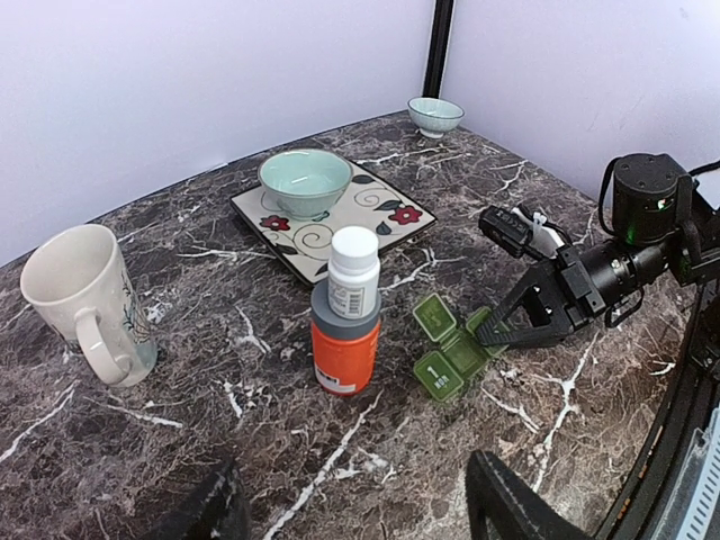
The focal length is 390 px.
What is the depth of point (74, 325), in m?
0.236
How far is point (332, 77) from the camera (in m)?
0.690
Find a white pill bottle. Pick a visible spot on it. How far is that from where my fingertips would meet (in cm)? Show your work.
Where the fingertips would meet: at (359, 476), depth ≈ 9.2 cm
White pill bottle: at (353, 264), depth ≈ 22.9 cm
Ahead = object depth - fingertip depth = 22.9 - 9.2 = 13.7 cm
Right of the fingertips ≈ 0.0 cm
Down from the fingertips ≈ -5.8 cm
Distance = sqrt(ahead^2 + right^2 + down^2) = sqrt(13.7^2 + 0.0^2 + (-5.8)^2) = 14.9 cm
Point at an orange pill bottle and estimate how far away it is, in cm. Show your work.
Position in the image: (343, 342)
Opposite edges: (311, 336), (377, 339)
Size in pixels = sqrt((377 - 311)^2 + (339 - 336)^2) = 66 px
Physical size ≈ 5.0 cm
Depth = focal length * physical size / size in pixels = 390 * 5.0 / 66 = 29.5 cm
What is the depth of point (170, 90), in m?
0.504
